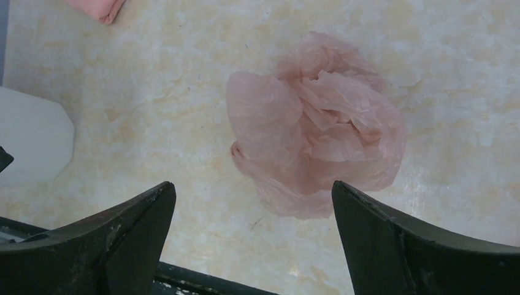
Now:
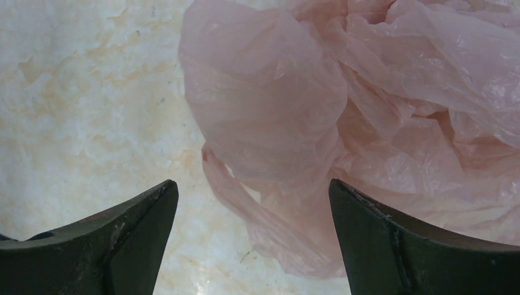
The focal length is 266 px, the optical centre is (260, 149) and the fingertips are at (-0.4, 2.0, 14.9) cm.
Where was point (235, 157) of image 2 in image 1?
[250, 150]
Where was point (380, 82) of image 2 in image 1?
[316, 104]
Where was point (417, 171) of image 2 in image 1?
[342, 148]
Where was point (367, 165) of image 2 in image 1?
[319, 149]
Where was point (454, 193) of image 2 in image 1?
[359, 157]
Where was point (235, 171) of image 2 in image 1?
[250, 156]
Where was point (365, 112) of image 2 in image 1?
[312, 119]
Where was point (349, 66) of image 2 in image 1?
[304, 98]
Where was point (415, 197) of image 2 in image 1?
[344, 163]
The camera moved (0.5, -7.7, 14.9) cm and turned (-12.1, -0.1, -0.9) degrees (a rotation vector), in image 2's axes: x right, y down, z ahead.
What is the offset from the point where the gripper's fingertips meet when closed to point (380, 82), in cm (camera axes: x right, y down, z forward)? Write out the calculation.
In image 1: (316, 104)
Lens distortion: small
With the camera's turn undone = (316, 104) rotated by (12.1, 0.1, 0.9) degrees = (321, 44)
Shift in x = 321 - 380 = -59 px
Pixels from centre = 321 - 260 = 61 px
Depth = (focal length · move right - pixels from centre · move ahead) / shift = (266 · 0.5 - 61 · 14.9) / (-59) = (133 - 908.9) / (-59) = -775.9 / (-59) = 13.2 cm
Right of the camera = (x - centre x) · depth / focal length = (380 - 260) · 13.2 / 266 = 6.0 cm
Down from the camera = (y - centre y) · depth / focal length = (82 - 149) · 13.2 / 266 = -3.3 cm
Offset = (right, down, depth) - fingertips = (6.0, -3.3, 13.2) - (-0.4, 2.0, 14.9) = (6.4, -5.3, -1.7) cm
Between the fingers? no
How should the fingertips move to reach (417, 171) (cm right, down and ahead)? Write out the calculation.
In image 1: (342, 148)
Lens distortion: small
With the camera's turn undone = (342, 148) rotated by (12.1, 0.1, 0.9) degrees = (345, 92)
Shift in y = 92 - 171 = -79 px
Pixels from centre = 92 - 149 = -57 px
Depth = (focal length · move down - pixels from centre · move ahead) / shift = (266 · (-7.7) - (-57) · 14.9) / (-79) = (-2048.2 - (-849.3)) / (-79) = -1198.9 / (-79) = 15.2 cm
Right of the camera = (x - centre x) · depth / focal length = (417 - 260) · 15.2 / 266 = 9.0 cm
Down from the camera = (y - centre y) · depth / focal length = (171 - 149) · 15.2 / 266 = 1.3 cm
Offset = (right, down, depth) - fingertips = (9.0, 1.3, 15.2) - (-0.4, 2.0, 14.9) = (9.4, -0.7, 0.3) cm
Between the fingers? no
